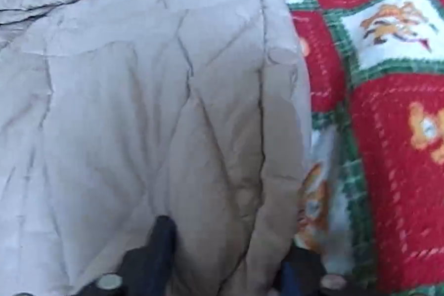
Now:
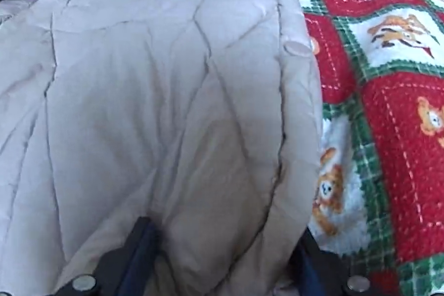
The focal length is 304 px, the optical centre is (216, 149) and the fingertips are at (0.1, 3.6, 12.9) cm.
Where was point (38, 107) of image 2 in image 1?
[36, 139]
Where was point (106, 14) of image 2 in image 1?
[93, 35]
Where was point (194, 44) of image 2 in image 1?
[177, 62]
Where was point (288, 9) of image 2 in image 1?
[273, 11]
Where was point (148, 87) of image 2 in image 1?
[134, 112]
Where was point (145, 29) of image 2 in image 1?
[130, 49]
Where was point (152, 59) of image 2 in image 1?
[137, 81]
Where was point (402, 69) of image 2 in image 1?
[394, 70]
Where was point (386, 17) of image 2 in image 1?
[380, 7]
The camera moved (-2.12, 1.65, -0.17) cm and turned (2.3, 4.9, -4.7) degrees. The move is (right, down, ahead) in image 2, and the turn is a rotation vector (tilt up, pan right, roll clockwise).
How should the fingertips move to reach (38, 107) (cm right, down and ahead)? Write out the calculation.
Same point in image 1: (36, 139)
Lens distortion: too large to triangulate
Depth by eye ≈ 13.8 cm
Right of the camera ≈ -9.3 cm
Down from the camera ≈ -2.1 cm
Offset = (right, down, depth) - fingertips = (-9.3, -2.1, 13.8) - (0.1, 3.6, 12.9) = (-9.4, -5.7, 0.9) cm
Between the fingers? no
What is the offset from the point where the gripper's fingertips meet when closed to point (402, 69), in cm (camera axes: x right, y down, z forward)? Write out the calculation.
Same point in image 1: (394, 70)
Lens distortion: too large to triangulate
Depth by eye ≈ 13.7 cm
Right of the camera ≈ 10.0 cm
Down from the camera ≈ -4.3 cm
Offset = (right, down, depth) - fingertips = (10.0, -4.3, 13.7) - (0.1, 3.6, 12.9) = (9.9, -7.9, 0.8) cm
Between the fingers? no
